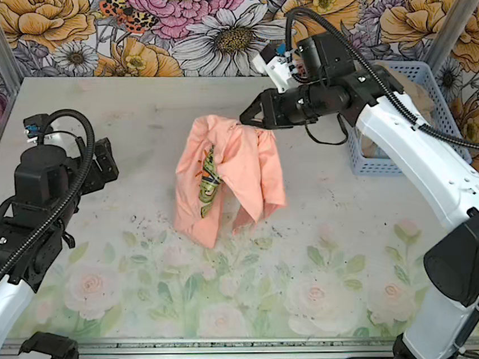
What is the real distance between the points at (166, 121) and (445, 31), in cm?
76.9
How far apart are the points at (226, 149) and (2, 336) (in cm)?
42.3
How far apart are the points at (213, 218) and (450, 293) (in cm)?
47.0
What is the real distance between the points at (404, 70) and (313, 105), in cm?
64.7
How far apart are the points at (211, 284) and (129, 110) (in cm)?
52.0
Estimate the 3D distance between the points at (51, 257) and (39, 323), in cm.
37.8
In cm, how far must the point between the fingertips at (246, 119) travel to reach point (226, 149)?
8.6
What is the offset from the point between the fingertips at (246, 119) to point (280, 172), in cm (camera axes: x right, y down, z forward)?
5.3, 9.2, -5.9
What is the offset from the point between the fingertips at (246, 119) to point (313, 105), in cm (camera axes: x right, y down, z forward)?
9.2, -2.2, -12.7
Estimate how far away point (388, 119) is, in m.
0.55
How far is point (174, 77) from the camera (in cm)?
127.2
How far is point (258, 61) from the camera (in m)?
0.76
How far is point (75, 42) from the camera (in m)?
1.18
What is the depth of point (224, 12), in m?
1.10
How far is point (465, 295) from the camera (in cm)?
48.3
